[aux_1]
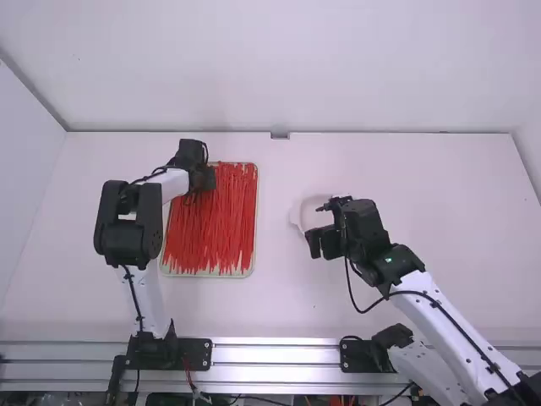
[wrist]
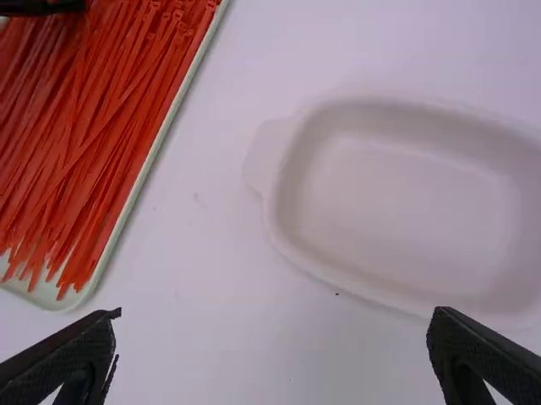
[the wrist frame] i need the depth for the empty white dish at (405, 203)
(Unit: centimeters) 26
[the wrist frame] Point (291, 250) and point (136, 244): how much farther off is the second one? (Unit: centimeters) 6
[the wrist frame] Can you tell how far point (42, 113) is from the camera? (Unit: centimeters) 33
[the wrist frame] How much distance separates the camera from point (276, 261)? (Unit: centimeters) 26
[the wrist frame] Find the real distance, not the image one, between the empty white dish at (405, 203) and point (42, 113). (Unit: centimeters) 36
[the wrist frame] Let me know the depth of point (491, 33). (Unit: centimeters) 29
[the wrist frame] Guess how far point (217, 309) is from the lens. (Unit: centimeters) 26
